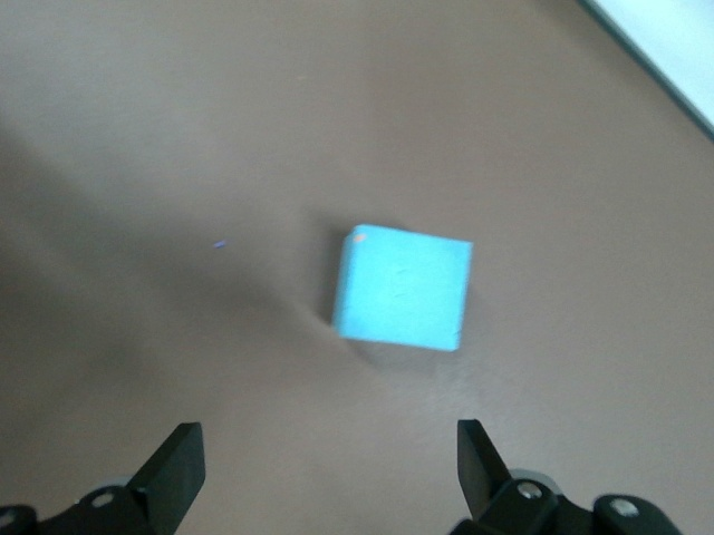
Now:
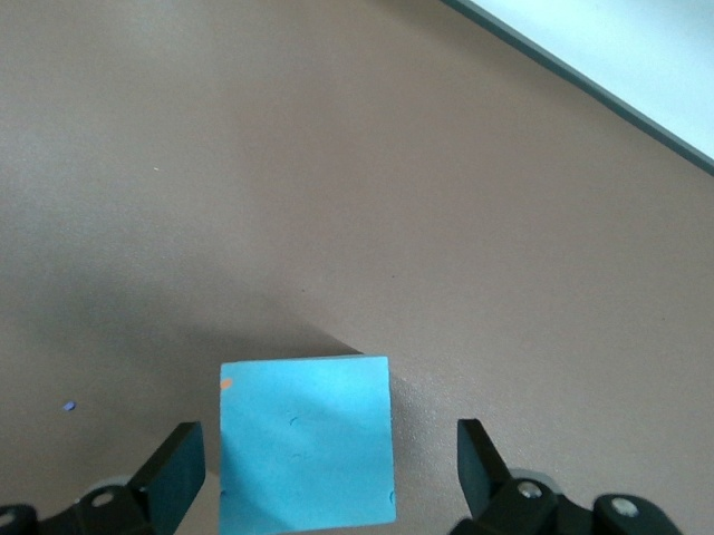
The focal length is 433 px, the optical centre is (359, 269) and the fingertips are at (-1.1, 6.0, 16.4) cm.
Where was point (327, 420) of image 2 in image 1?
[422, 277]
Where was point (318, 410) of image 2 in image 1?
[417, 269]
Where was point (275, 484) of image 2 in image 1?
[381, 309]
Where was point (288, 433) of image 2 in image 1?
[395, 279]
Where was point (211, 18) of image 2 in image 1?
out of view
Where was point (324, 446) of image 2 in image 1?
[417, 292]
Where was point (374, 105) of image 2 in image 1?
[480, 56]
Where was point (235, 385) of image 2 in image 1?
[365, 240]
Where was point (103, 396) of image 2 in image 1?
[243, 242]
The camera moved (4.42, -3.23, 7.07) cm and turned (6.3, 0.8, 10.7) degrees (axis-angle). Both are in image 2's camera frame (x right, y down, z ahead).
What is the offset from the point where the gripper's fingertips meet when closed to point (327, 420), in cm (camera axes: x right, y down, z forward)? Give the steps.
Same point in image 1: (422, 277)
Lens distortion: small
Corrected for the turn = (422, 277) rotated by (-6.3, -0.8, -10.7) degrees = (421, 313)
Parallax in y = 313 − 420 = -107 px
Pixels from centre = 313 − 269 = 44 px
Depth = (focal length × move down − pixels from centre × move ahead) / parallax = (433 × (-3.23) − 44 × 7.07) / (-107) = (-1398.59 − 311.08) / (-107) = -1709.67 / (-107) = 16.0 cm
Right of the camera = (x − centre x) × depth / focal length = (327 − 359) × 16.0 / 433 = -1.2 cm
Down from the camera = (y − centre y) × depth / focal length = (420 − 269) × 16.0 / 433 = 5.6 cm
Offset = (right, down, depth) − fingertips = (-1.2, 5.6, 16.0) − (-1.1, 6.0, 16.4) = (-0.1, -0.4, -0.4) cm
Between the fingers? yes
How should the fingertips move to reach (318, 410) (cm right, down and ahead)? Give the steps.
Same point in image 1: (417, 269)
Lens distortion: small
Corrected for the turn = (417, 269) rotated by (-6.3, -0.8, -10.7) degrees = (415, 306)
Parallax in y = 306 − 410 = -104 px
Pixels from centre = 306 − 269 = 37 px
Depth = (focal length × move down − pixels from centre × move ahead) / parallax = (433 × (-3.23) − 37 × 7.07) / (-104) = (-1398.59 − 261.59) / (-104) = -1660.18 / (-104) = 16.0 cm
Right of the camera = (x − centre x) × depth / focal length = (318 − 359) × 16.0 / 433 = -1.5 cm
Down from the camera = (y − centre y) × depth / focal length = (410 − 269) × 16.0 / 433 = 5.2 cm
Offset = (right, down, depth) − fingertips = (-1.5, 5.2, 16.0) − (-1.1, 6.0, 16.4) = (-0.4, -0.8, -0.4) cm
Between the fingers? yes
